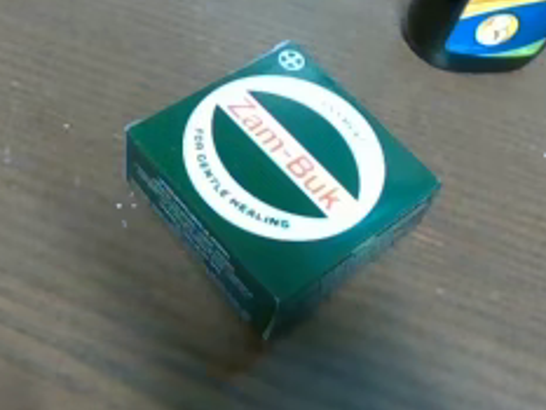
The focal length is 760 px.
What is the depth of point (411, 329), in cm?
21.6
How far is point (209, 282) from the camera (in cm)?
21.6
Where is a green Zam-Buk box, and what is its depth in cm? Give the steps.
Location: (287, 188)
Edges: (207, 87), (356, 268)
Span in pixels = sqrt((356 - 207)^2 + (268 - 87)^2) = 234 px
Actual span ≈ 6.6 cm
Distance = focal length * actual span / span in pixels = 760 * 6.6 / 234 = 21.4 cm
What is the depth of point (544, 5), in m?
0.245
